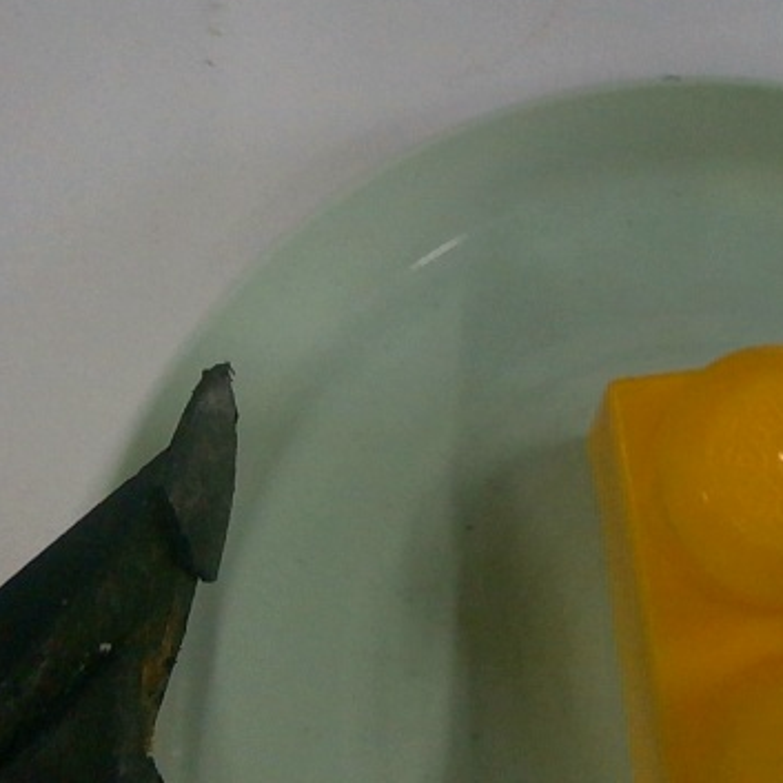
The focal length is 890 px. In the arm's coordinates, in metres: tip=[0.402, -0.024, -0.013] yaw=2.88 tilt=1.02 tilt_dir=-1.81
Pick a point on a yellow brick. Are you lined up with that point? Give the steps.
Yellow brick: at (781, 562)
Spot straight below the gripper: (588, 470)
Error right in the image ≈ 0.018 m
Error up in the image ≈ -0.013 m
Image right, in the arm's axes = (cos(yaw), sin(yaw)) = (cos(2.88), sin(2.88)) = (-0.966, 0.259)
Image up, in the arm's axes = (-sin(yaw), cos(yaw)) = (-0.259, -0.966)
Move = error right × image right + error up × image up = 0.018 × (-0.966, 0.259) + (-0.013) × (-0.259, -0.966) = (-0.014, 0.017) m
Goal = tip + move = (0.402, -0.024) + (-0.014, 0.017) = (0.388, -0.007) m
Distance to move = √((-0.014)² + 0.017²) = 0.022 m
Lined up (within 0.02 m)? 0.022 ≥ 0.02, so no
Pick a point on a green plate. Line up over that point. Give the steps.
Green plate: at (451, 320)
Spot straight below the gripper: (588, 470)
Error right in the image ≈ -0.020 m
Error up in the image ≈ 0.036 m
Image right, in the arm's axes = (cos(yaw), sin(yaw)) = (cos(2.88), sin(2.88)) = (-0.966, 0.259)
Image up, in the arm's axes = (-sin(yaw), cos(yaw)) = (-0.259, -0.966)
Move = error right × image right + error up × image up = -0.020 × (-0.966, 0.259) + 0.036 × (-0.259, -0.966) = (0.010, -0.040) m
Goal = tip + move = (0.402, -0.024) + (0.010, -0.040) = (0.412, -0.064) m
Distance to move = √(0.010² + (-0.040)²) = 0.041 m
Already lined up (within 0.02 m)? 0.041 ≥ 0.02, so no
